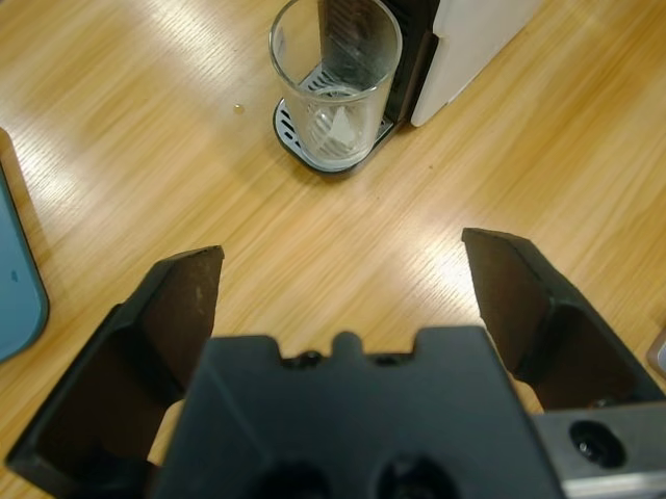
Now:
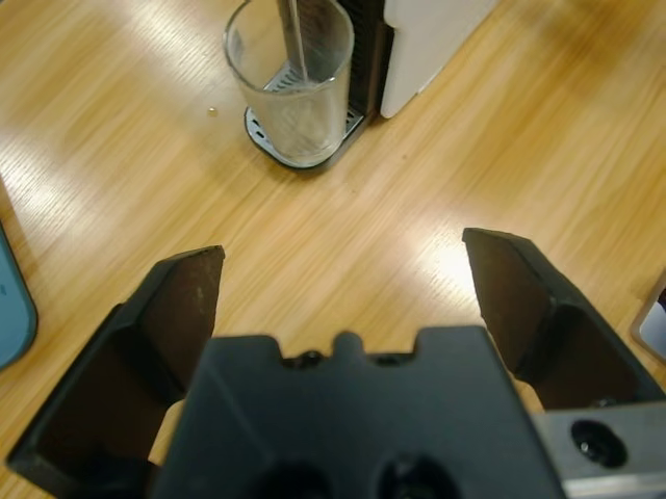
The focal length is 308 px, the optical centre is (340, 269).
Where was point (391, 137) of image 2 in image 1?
[419, 146]
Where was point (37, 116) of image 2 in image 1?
[59, 101]
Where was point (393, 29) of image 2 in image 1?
[438, 39]
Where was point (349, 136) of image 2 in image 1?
[377, 143]
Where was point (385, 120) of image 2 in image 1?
[414, 128]
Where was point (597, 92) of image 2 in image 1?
[626, 114]
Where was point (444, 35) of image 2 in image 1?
[482, 48]
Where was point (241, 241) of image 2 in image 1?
[262, 242]
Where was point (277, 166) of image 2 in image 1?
[302, 168]
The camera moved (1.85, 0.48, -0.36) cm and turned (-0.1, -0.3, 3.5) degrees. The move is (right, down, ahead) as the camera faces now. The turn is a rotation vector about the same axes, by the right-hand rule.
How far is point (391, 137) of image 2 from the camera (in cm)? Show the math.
Match in image 1: (419, 146)
Lens distortion: small
Without the rotation = (419, 146) rotated by (0.1, 0.3, -3.5) degrees = (413, 141)
Shift in x = 413 - 391 = 22 px
Pixels from centre = 413 - 340 = 73 px
Depth = (focal length * move right - pixels from centre * move ahead) / shift = (308 * 1.85 - 73 * (-0.36)) / 22 = (569.8 - (-26.28)) / 22 = 596.08 / 22 = 27.1 cm
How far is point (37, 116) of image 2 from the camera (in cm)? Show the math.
Match in image 1: (59, 101)
Lens distortion: too large to triangulate
Depth by eye: about 28.0 cm
